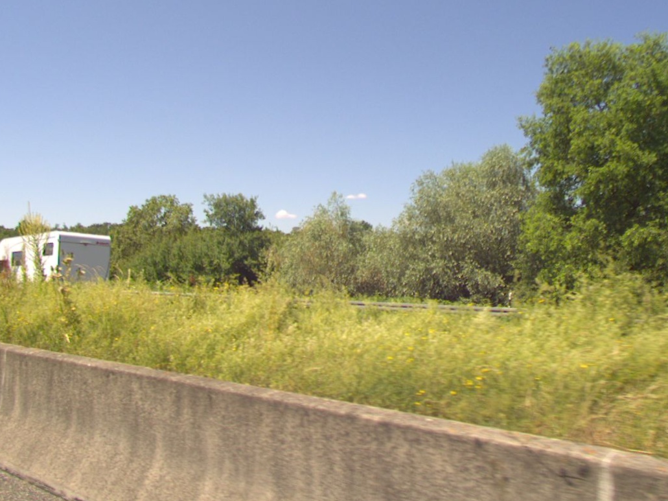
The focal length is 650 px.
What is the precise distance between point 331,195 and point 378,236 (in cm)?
461

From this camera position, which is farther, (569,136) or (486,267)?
(486,267)

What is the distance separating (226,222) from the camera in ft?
177

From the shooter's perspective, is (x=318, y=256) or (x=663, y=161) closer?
(x=663, y=161)

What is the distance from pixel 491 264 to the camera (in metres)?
37.3

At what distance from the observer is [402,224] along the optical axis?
35144 millimetres

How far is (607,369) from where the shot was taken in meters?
3.00

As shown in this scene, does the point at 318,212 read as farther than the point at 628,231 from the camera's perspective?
Yes

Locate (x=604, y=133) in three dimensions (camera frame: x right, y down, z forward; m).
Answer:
(11.37, -4.79, 27.44)

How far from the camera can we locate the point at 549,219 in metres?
29.4

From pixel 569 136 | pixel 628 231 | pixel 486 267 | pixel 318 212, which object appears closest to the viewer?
pixel 628 231

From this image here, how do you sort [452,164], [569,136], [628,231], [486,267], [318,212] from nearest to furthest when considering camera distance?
[628,231], [569,136], [486,267], [452,164], [318,212]

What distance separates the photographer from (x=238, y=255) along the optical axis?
52611 mm

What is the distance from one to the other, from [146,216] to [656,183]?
64686 mm

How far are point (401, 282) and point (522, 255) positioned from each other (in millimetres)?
6730

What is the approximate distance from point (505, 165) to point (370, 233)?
8.33 m

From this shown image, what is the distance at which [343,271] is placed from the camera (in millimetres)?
36719

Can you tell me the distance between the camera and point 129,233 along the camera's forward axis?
7865 centimetres

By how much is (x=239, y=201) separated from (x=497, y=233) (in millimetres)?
26397

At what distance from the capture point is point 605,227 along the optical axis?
26114 mm

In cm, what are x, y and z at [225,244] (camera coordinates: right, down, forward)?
(-878, -49, 5219)

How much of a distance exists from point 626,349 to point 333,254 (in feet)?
112

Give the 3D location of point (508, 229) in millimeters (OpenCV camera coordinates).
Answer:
(9305, -1107, 34582)
